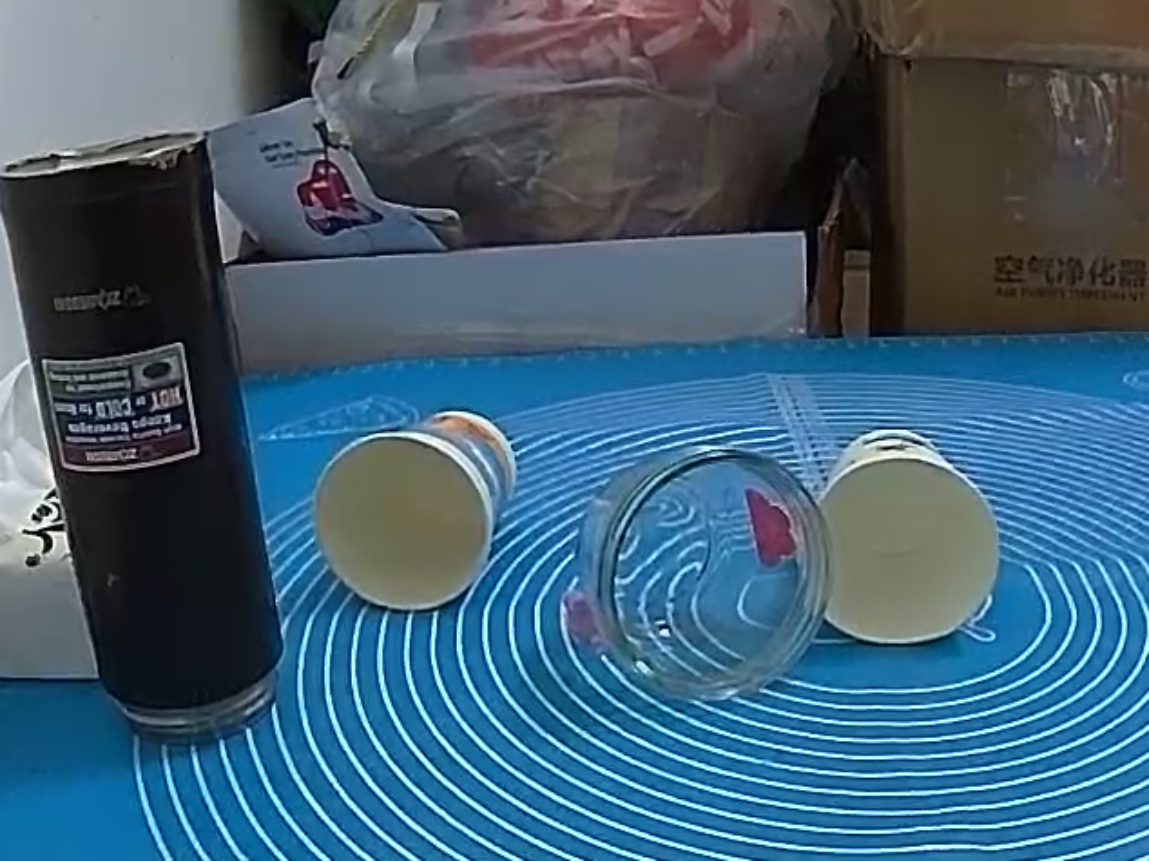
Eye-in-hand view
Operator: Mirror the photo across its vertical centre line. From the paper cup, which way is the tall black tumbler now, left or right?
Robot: right
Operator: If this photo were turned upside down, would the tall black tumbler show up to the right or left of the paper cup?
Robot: right
